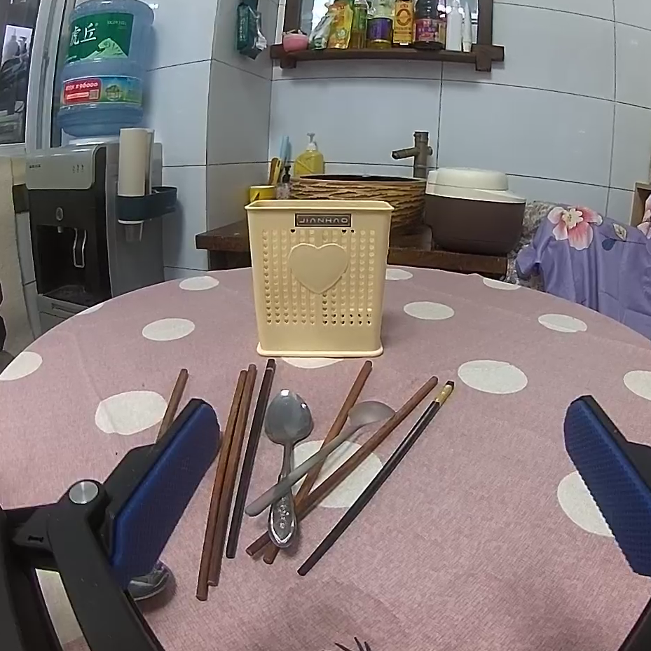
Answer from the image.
[request] Poking the rice cooker so it moves toward the image's vertical centre line: right or left side?
[reply] Right
[request] Between saying the rice cooker is on the photo's right and saying it is on the photo's left, which is accurate, the first or the second?
[reply] The first
